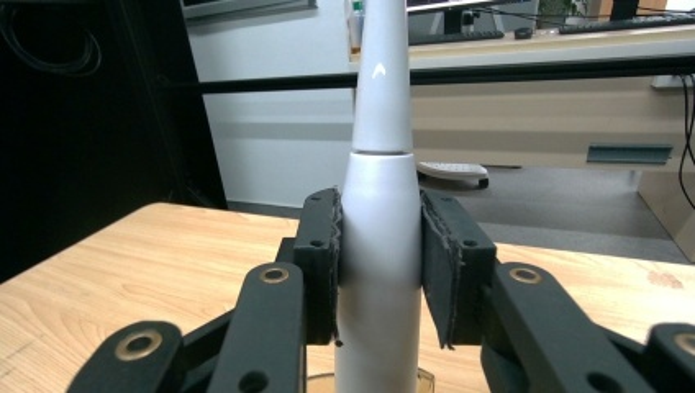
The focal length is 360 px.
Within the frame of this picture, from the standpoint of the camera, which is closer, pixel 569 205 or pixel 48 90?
pixel 48 90

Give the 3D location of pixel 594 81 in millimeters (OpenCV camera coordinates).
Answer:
(729, -340, 1042)

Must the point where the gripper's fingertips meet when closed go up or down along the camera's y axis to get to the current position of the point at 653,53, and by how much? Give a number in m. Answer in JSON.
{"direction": "up", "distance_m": 0.382}

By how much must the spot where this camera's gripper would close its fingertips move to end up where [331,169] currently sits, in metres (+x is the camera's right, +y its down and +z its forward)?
(-0.071, -0.118, 1.382)

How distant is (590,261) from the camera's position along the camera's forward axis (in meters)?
0.360

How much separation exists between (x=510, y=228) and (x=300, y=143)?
917 mm

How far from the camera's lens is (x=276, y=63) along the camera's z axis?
1404 millimetres

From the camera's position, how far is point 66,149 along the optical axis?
3.899 feet

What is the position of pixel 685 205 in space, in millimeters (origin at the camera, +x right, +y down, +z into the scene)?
(1139, 31, 1189)

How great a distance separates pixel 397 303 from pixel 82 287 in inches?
17.98

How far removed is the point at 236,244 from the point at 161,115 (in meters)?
1.101

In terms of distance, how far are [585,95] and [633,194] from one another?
2.543 feet

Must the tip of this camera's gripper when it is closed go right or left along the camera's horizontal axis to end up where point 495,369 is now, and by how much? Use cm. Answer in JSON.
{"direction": "right", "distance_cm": 2.0}

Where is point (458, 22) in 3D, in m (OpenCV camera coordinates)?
(0.484, -0.758, 1.542)

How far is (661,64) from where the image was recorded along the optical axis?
2.466 ft

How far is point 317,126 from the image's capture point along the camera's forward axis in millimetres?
1439

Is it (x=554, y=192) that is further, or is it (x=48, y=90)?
(x=554, y=192)

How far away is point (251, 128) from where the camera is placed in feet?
5.163

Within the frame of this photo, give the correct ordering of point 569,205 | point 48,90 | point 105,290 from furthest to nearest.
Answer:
point 569,205 > point 48,90 > point 105,290

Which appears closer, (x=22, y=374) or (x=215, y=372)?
(x=215, y=372)

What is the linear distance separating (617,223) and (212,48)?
1766 millimetres

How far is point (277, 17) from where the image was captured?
4.344 feet

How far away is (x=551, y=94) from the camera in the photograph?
1.102 metres

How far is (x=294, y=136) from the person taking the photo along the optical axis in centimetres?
150.5

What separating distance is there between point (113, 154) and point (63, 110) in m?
0.209

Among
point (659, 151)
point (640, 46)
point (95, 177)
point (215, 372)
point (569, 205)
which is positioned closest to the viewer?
point (215, 372)

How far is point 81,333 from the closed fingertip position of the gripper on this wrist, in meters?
0.372
